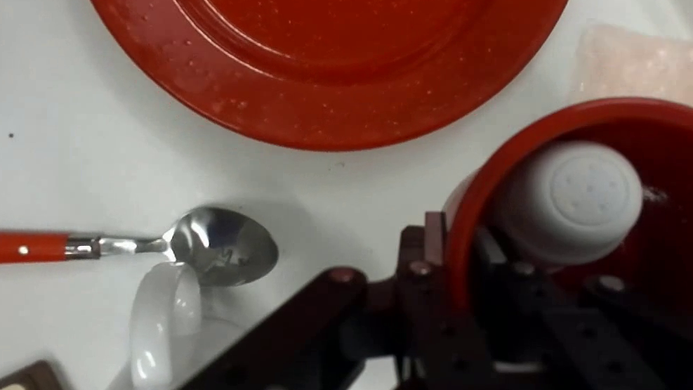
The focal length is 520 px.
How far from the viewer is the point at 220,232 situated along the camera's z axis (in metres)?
0.27

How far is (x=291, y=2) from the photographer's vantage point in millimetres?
281

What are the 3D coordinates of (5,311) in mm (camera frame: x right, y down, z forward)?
(-182, 62, 279)

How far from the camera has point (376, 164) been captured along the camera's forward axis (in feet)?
0.97

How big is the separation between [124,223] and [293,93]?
117mm

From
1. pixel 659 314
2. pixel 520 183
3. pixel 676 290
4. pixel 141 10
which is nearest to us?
pixel 659 314

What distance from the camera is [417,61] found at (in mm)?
283

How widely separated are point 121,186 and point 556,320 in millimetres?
242

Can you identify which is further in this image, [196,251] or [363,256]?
[363,256]

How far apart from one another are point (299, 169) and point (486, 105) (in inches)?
4.55

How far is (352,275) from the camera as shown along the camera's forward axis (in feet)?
0.40

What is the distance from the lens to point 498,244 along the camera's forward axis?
150mm

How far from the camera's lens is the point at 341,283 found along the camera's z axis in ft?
0.39

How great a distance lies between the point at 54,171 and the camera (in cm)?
27.4

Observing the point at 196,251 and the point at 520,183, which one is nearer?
the point at 520,183

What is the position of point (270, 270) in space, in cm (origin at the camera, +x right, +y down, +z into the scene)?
(-4.3, 4.3, 29.5)

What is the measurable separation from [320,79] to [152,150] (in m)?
0.10

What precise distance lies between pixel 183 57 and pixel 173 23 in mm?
18

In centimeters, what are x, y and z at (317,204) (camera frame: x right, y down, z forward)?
(-1.7, 0.6, 29.4)

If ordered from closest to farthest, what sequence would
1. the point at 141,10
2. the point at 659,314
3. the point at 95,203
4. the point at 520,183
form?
the point at 659,314 < the point at 520,183 < the point at 141,10 < the point at 95,203

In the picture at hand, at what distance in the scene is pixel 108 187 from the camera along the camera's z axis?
0.915 feet

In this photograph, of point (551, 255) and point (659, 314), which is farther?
point (551, 255)

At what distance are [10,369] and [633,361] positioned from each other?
1.013 ft
